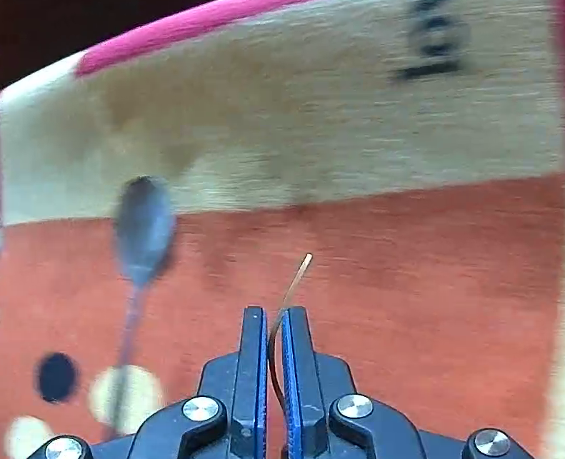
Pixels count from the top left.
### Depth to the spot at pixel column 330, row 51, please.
The camera is 17cm from the spot at pixel column 330, row 51.

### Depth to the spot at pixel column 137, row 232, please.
The camera is 21cm from the spot at pixel column 137, row 232.

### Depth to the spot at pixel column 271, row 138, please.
The camera is 18cm from the spot at pixel column 271, row 138.

